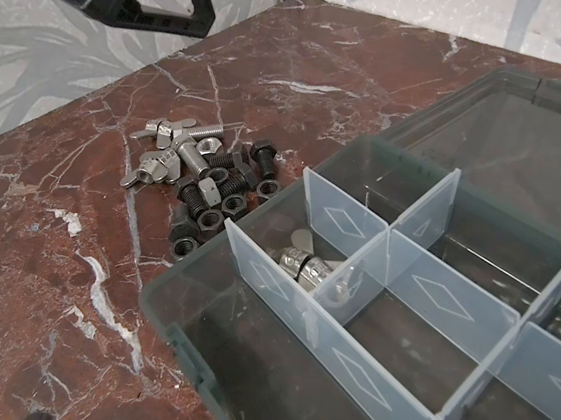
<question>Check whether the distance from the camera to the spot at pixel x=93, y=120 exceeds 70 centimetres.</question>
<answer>No</answer>
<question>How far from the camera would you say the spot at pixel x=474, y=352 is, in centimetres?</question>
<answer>22.8 centimetres</answer>
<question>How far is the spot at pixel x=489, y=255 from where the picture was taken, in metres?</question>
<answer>0.276 metres</answer>
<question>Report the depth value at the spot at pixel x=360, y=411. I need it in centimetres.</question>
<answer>22.1 centimetres</answer>
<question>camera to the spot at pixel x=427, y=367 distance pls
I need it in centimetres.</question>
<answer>23.4 centimetres</answer>
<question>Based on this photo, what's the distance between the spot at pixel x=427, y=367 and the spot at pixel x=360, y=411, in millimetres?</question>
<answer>45 millimetres</answer>
